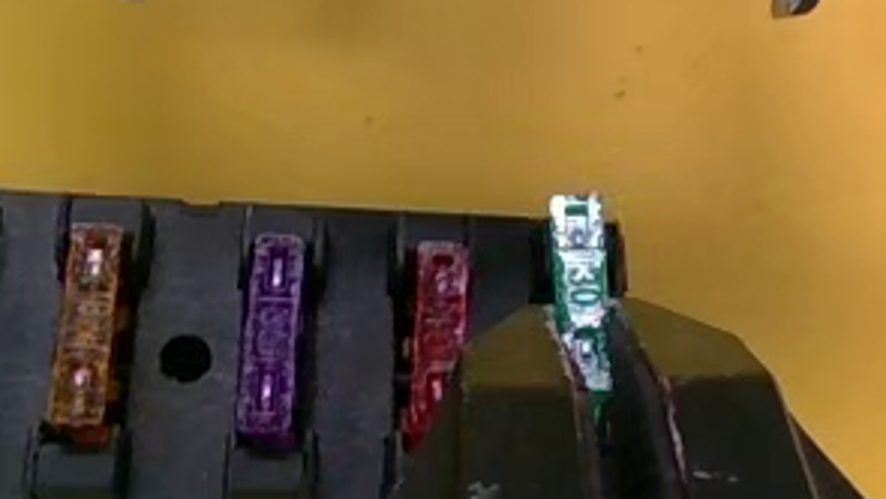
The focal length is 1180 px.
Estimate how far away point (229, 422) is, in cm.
11.4
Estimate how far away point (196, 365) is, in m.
0.120
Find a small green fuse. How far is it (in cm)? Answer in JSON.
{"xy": [578, 229], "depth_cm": 12.0}
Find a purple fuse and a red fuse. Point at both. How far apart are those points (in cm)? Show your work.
Purple fuse: pixel (271, 347), depth ≈ 11.5 cm
Red fuse: pixel (82, 395), depth ≈ 10.9 cm
Difference across the image ≈ 1.7 cm
Depth difference = 11.5 - 10.9 = 0.6 cm
Total distance = sqrt(difference across the image^2 + depth difference^2) = sqrt(1.7^2 + 0.6^2) = 1.8 cm
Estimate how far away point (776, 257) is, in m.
0.151
